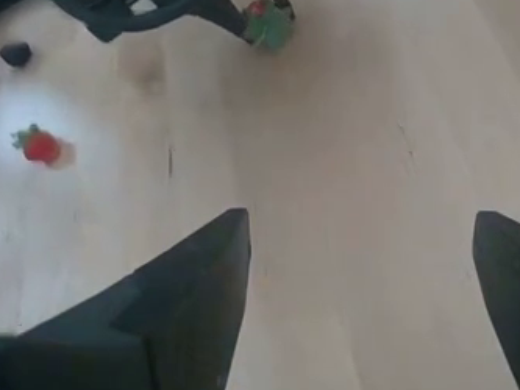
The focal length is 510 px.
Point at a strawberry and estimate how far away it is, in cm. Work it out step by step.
Pixel: (35, 141)
Edge pixels: (23, 131), (54, 162)
Size in the image = √((54 - 23)² + (162 - 131)²) = 44 px
Real size ≈ 3.4 cm
Depth = focal length × real size / size in the image = 510 × 3.4 / 44 = 39.4 cm
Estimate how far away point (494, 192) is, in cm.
27.1
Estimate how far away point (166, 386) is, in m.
0.06
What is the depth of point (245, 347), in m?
0.29
